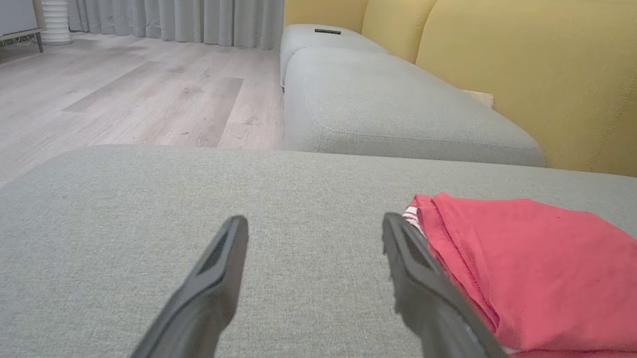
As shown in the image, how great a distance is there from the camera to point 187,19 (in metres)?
3.47

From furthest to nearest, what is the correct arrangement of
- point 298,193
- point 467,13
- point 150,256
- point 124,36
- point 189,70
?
point 124,36, point 189,70, point 467,13, point 298,193, point 150,256

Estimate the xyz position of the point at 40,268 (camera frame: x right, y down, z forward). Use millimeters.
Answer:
(-209, 67, 249)

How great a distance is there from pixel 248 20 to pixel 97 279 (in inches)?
147.60

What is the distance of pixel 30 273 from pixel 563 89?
3.282 feet

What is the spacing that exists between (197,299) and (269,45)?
3910 millimetres

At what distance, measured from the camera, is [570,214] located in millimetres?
316

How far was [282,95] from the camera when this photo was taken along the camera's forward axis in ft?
7.06

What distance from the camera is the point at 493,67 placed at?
1.08 meters

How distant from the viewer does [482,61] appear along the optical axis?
3.751 feet

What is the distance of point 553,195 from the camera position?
1.439 feet

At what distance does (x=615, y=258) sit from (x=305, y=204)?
0.27 meters

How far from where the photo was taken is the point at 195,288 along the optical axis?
0.07 meters

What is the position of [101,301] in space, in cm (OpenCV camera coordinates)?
(-14.9, 8.4, 22.8)

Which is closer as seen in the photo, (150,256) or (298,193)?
(150,256)

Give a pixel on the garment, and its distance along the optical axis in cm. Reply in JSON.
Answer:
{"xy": [558, 278], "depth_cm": 24.9}

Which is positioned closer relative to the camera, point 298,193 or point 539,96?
point 298,193

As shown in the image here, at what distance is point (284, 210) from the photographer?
0.34 metres
